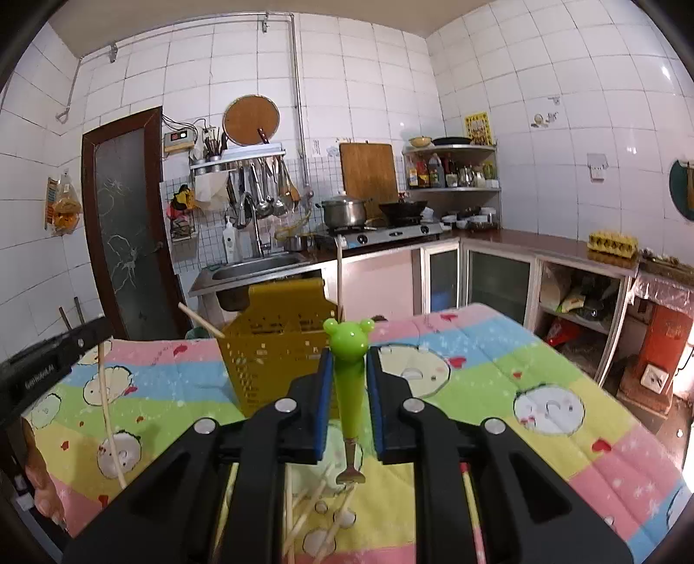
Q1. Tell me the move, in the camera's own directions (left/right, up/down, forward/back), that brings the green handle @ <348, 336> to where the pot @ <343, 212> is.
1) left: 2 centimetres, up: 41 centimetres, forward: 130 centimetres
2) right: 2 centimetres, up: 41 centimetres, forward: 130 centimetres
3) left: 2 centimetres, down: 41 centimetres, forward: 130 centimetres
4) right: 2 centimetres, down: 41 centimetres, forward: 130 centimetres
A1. 1

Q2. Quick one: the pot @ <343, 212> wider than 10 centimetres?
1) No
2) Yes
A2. 2

